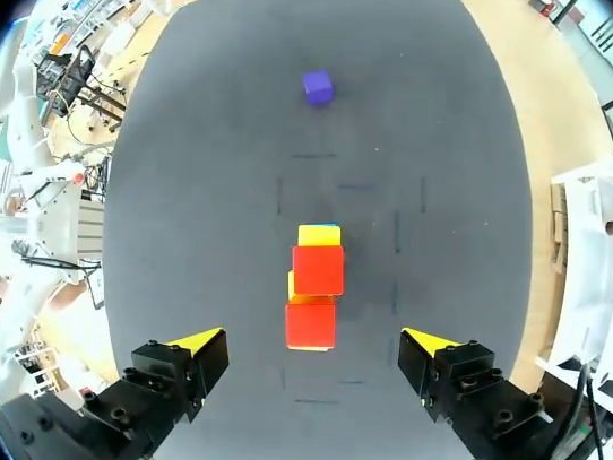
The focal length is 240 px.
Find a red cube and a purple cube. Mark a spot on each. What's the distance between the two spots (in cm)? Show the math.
Red cube: at (318, 265), depth ~ 14.3 cm
Purple cube: at (318, 86), depth ~ 22.8 cm
Difference in the image plane ~ 19.5 cm
Depth difference = 22.8 - 14.3 = 8.5 cm
Distance = sqrt(difference in the image plane**2 + depth difference**2) = sqrt(19.5**2 + 8.5**2) = 21.3 cm
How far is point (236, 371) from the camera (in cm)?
27.1
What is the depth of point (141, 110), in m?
0.278
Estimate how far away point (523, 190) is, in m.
0.238
